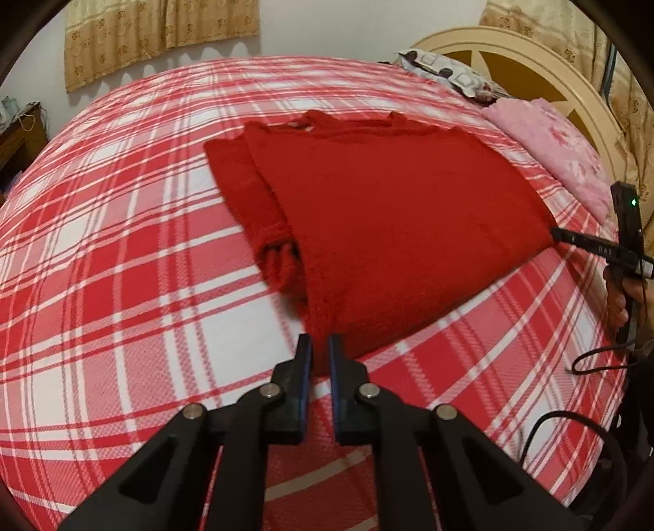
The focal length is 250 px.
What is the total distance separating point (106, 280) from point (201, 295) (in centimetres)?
8.6

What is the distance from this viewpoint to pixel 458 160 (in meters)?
0.260

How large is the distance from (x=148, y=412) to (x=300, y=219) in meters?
0.144

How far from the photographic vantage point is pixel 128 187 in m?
0.193

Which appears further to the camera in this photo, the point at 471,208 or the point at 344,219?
the point at 471,208

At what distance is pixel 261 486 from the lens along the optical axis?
1.74 inches

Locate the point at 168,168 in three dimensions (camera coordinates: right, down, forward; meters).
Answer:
(-0.161, -0.117, 0.212)

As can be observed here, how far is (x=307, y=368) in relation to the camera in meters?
0.096

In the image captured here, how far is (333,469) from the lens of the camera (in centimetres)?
9.7

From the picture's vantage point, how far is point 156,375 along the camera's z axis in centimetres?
11.1

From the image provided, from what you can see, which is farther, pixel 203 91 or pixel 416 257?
pixel 203 91

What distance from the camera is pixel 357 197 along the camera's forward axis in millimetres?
177

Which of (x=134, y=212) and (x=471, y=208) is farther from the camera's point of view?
(x=471, y=208)

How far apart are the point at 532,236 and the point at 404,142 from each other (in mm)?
193

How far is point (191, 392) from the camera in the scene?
0.362 ft

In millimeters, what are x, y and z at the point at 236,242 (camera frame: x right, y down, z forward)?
(-59, -26, 169)

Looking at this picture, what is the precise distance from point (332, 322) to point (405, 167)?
0.186 m

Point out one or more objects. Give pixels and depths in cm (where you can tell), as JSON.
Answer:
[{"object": "red knitted sweater", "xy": [388, 213], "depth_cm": 17.4}, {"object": "pink floral blanket", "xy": [551, 147]}, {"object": "red-and-white plaid bedspread", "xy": [122, 244], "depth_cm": 15.6}, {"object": "cream headboard", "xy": [531, 69]}, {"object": "patterned pillow", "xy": [445, 73]}]
